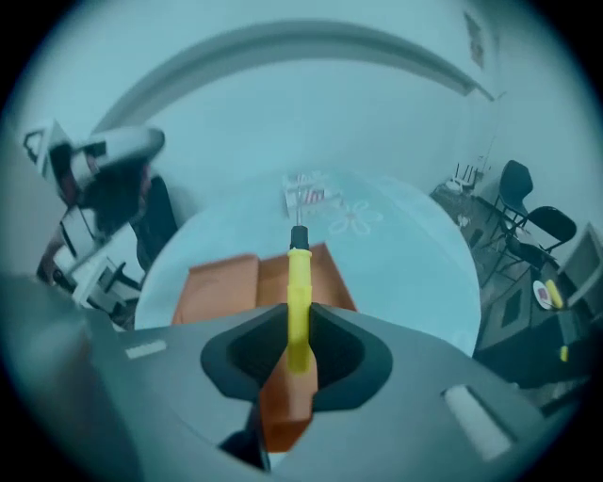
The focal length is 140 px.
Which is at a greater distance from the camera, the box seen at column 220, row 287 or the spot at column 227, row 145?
The spot at column 227, row 145 is deeper.
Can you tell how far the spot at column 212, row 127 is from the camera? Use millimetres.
Close to 577 millimetres.
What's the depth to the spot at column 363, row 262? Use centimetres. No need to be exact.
That's 26 centimetres.
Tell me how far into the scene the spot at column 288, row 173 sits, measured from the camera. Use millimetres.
About 836 millimetres.
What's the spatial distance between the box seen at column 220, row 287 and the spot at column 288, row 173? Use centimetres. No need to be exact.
About 80 centimetres, straight-line.
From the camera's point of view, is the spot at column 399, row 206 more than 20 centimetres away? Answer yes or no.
yes
